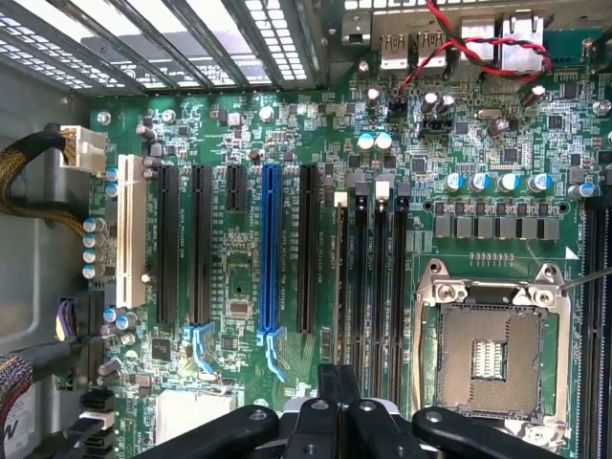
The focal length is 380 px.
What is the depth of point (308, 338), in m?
0.210
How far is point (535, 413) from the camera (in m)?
0.191
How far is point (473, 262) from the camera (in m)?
0.197
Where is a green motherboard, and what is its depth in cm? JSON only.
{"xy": [389, 215], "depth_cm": 20.2}
